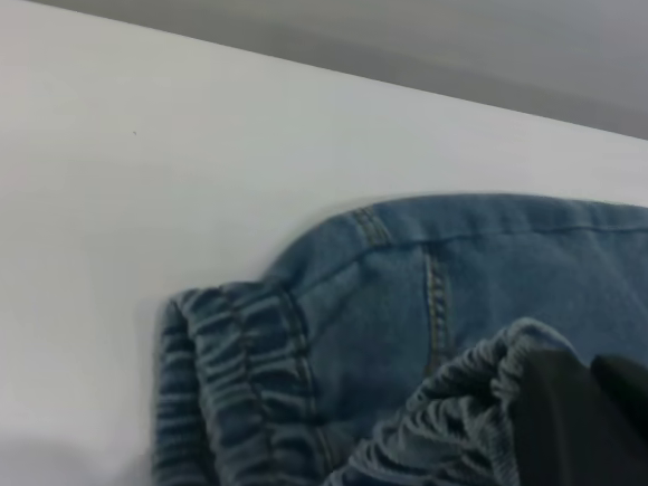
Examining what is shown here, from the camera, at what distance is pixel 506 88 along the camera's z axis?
17.95 inches

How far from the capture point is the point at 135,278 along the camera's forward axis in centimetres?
23.9

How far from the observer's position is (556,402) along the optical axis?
0.345 feet

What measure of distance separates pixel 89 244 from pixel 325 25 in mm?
202

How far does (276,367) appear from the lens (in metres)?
0.248

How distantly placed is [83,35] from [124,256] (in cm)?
9.2

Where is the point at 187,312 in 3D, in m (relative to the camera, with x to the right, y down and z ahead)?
(-0.048, 0.025, 0.242)

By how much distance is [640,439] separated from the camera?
0.317 ft

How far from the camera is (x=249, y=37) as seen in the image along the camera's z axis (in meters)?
0.370

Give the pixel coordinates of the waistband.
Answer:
[448, 420]

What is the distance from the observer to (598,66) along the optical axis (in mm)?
468

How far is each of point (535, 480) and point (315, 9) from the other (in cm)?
30.5

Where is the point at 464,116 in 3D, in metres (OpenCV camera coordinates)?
(0.073, -0.066, 0.360)

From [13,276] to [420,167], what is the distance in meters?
0.188

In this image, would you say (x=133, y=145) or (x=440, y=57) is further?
(x=440, y=57)

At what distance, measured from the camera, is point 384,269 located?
288 millimetres

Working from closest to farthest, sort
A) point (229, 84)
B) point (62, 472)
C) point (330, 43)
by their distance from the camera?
1. point (62, 472)
2. point (229, 84)
3. point (330, 43)

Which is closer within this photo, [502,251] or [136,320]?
[136,320]
